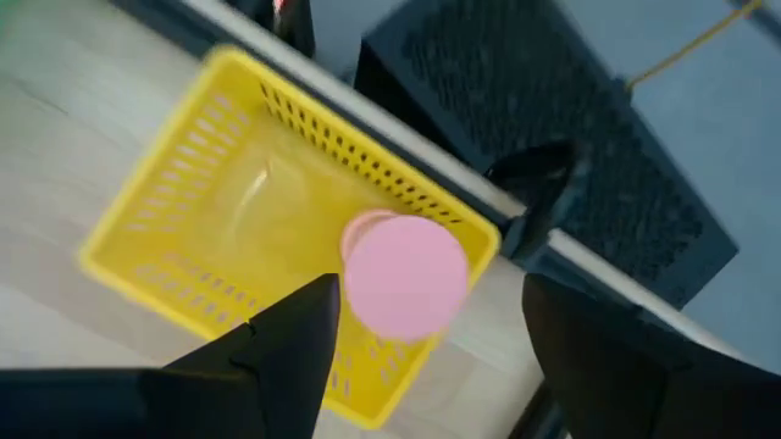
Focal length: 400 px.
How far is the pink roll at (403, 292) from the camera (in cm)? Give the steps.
Real size ≈ 4.3 cm
Endpoints: (403, 215), (403, 342)
Size in pixels = 342 - 215 = 127 px
Depth = focal length * real size / size in pixels = 400 * 4.3 / 127 = 13.5 cm
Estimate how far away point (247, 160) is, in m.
0.217
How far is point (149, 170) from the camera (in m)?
0.154
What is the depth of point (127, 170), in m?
0.206
